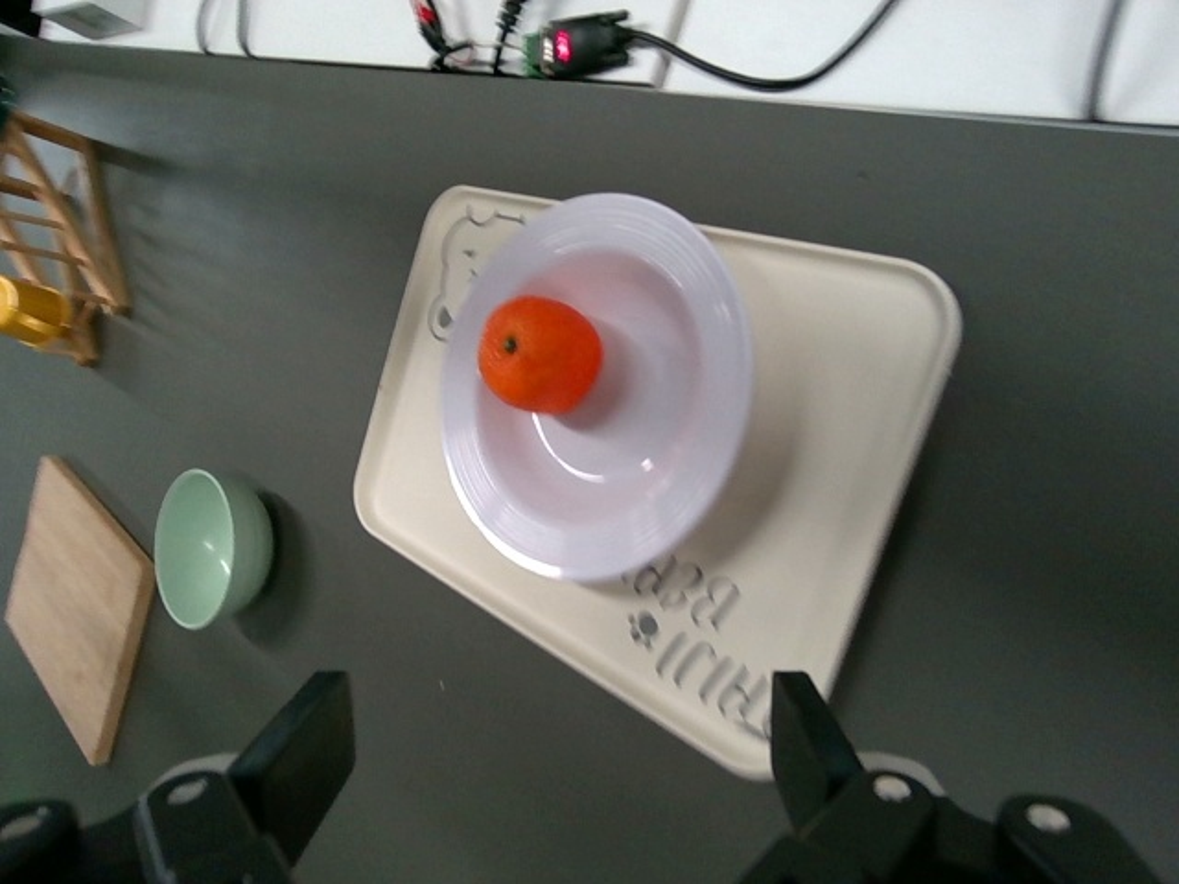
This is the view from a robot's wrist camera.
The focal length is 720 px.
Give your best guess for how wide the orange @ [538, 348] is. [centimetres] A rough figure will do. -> 7 cm
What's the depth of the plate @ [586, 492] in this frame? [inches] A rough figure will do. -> 17 in
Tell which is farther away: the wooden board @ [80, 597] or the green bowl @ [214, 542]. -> The wooden board
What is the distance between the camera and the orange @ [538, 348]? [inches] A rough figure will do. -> 16 in
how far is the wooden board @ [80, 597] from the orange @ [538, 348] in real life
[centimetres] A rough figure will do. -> 76 cm
